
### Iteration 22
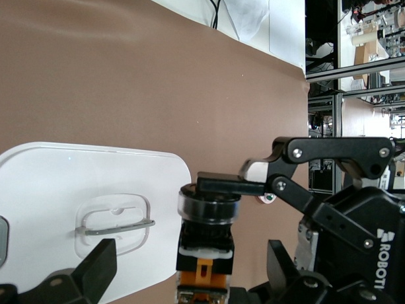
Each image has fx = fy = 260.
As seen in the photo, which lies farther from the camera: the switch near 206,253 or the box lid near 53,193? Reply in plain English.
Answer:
Looks like the box lid.
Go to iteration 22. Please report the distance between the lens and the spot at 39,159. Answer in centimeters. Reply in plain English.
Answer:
32.0 centimeters or so.

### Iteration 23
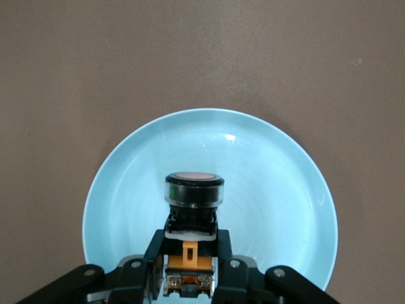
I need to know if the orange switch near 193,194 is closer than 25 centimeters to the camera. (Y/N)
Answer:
Y.
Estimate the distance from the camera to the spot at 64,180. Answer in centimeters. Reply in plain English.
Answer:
Estimated at 20.7 centimeters.

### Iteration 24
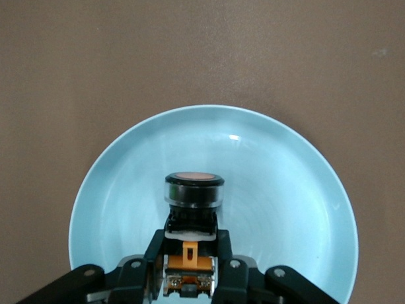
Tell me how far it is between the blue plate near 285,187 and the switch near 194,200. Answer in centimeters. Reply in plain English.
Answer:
About 6.9 centimeters apart.
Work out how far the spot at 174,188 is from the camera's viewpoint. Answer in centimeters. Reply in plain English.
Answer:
Depth: 14.0 centimeters.
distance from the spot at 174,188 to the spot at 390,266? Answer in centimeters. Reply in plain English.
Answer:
Somewhere around 16.2 centimeters.
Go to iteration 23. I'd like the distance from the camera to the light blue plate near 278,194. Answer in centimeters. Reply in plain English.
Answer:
19.4 centimeters.
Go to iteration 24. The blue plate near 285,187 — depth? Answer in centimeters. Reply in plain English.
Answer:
About 17.1 centimeters.
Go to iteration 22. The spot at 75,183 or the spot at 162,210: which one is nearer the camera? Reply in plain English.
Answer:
The spot at 75,183 is the nearer one.
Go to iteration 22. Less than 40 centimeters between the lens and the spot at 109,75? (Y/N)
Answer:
N.
